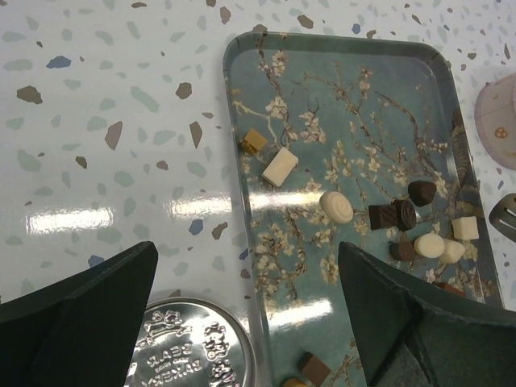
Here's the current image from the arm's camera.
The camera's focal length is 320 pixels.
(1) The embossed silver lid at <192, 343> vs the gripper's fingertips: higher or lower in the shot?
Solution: The embossed silver lid at <192, 343> is lower in the shot.
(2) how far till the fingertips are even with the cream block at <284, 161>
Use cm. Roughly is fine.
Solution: Close to 15 centimeters.
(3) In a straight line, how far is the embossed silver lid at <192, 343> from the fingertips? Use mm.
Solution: The fingertips are 173 millimeters from the embossed silver lid at <192, 343>.
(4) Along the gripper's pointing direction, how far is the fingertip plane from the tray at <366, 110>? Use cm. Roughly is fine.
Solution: 24 centimeters or so.
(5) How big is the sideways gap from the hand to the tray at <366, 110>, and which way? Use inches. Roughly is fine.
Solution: That's 5 inches right.
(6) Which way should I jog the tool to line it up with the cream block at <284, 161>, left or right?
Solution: I'm going with right.
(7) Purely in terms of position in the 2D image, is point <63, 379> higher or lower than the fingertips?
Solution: In the 2D image, point <63, 379> appears lower than the fingertips.
